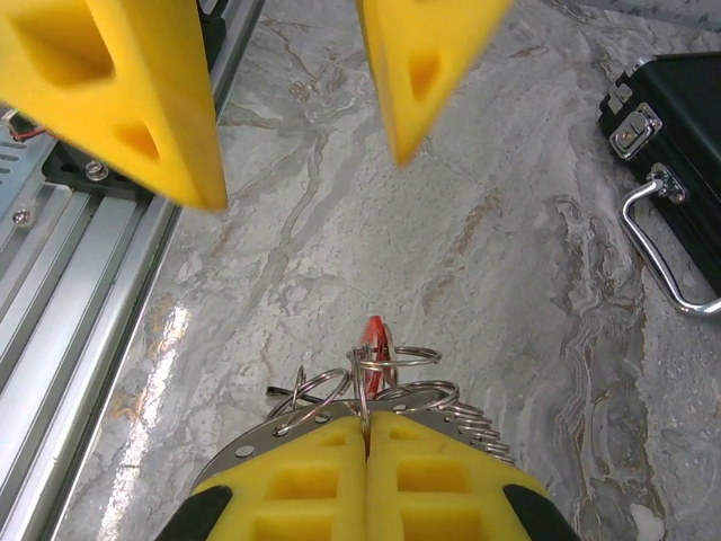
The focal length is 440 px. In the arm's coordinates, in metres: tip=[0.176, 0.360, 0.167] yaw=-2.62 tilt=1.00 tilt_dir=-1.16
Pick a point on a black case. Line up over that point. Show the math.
Black case: pixel (659, 121)
Going straight down, the gripper lands at: (315, 496)
Offset right in the picture ≈ 0.241 m
Offset up in the picture ≈ 0.245 m
Picture right, in the arm's axes = (cos(yaw), sin(yaw)) = (cos(-2.62), sin(-2.62)) = (-0.867, -0.498)
Picture up, in the arm's axes = (-sin(yaw), cos(yaw)) = (0.498, -0.867)
Move = offset right * picture right + offset up * picture up = 0.241 * (-0.867, -0.498) + 0.245 * (0.498, -0.867) = (-0.087, -0.332) m
Goal = tip + move = (0.176, 0.360) + (-0.087, -0.332) = (0.089, 0.028) m
Length of the move = sqrt((-0.087)^2 + (-0.332)^2) = 0.343 m
Lined up already (within 0.02 m)? 0.343 >= 0.02, so no
